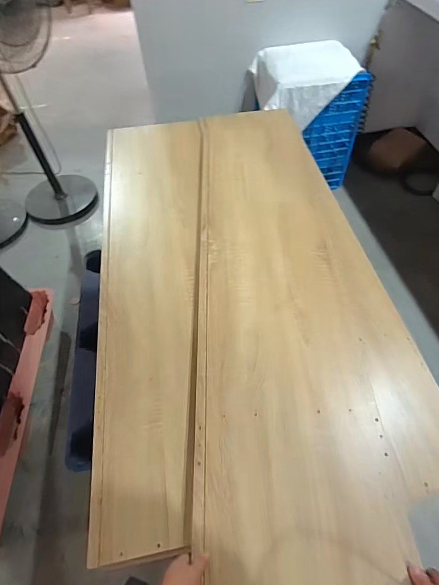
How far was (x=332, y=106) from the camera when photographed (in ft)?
5.362

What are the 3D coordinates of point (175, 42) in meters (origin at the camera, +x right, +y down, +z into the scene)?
(-0.202, -1.169, 1.619)

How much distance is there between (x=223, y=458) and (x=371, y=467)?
272mm

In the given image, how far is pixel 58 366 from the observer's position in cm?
149.5

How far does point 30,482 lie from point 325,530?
104.6 cm

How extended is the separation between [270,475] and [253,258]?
52.2 centimetres

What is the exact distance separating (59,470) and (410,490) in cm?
110.5

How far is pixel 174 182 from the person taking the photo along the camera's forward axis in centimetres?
116.8

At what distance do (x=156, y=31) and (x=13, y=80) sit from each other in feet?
2.292

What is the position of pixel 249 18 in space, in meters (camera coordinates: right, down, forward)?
(0.147, -1.294, 1.617)

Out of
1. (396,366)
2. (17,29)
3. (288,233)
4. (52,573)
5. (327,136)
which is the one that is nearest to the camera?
(396,366)

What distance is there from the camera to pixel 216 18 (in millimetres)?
1586

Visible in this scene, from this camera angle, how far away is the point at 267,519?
0.593 meters

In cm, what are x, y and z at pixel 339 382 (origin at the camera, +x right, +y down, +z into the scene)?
(25.4, 18.9, 72.4)

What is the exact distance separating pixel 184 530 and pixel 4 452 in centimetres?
85.0

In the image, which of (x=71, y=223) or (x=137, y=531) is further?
(x=71, y=223)

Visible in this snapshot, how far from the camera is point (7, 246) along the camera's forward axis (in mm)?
1819

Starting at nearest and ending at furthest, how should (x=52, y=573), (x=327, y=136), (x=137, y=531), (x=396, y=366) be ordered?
1. (x=137, y=531)
2. (x=396, y=366)
3. (x=52, y=573)
4. (x=327, y=136)

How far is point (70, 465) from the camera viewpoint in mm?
1134

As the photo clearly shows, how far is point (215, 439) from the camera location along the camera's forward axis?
0.673 metres

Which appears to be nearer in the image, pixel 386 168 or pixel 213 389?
pixel 213 389

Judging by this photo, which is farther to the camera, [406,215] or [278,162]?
[406,215]

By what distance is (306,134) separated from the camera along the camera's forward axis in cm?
172.5
